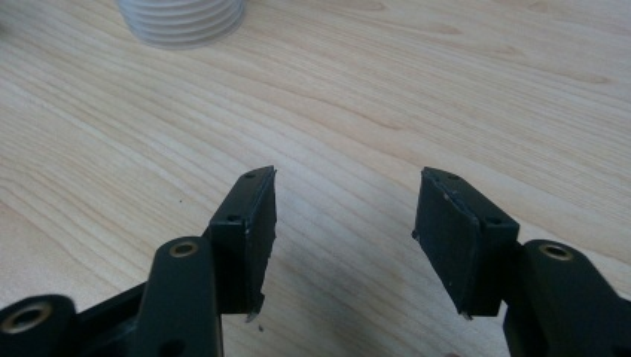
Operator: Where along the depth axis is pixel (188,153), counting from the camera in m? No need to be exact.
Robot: Approximately 0.14 m.
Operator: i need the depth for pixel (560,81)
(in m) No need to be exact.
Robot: Approximately 0.18 m.
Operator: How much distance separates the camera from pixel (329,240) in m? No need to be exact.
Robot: Approximately 0.12 m.
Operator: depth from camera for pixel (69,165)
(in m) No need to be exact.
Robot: Approximately 0.14 m.
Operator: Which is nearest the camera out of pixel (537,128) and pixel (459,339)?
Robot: Pixel (459,339).
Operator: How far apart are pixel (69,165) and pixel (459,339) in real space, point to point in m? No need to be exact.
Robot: Approximately 0.17 m.
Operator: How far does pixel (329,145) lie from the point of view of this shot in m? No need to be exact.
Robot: Approximately 0.15 m.
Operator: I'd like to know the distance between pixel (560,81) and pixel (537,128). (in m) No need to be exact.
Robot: Approximately 0.04 m.
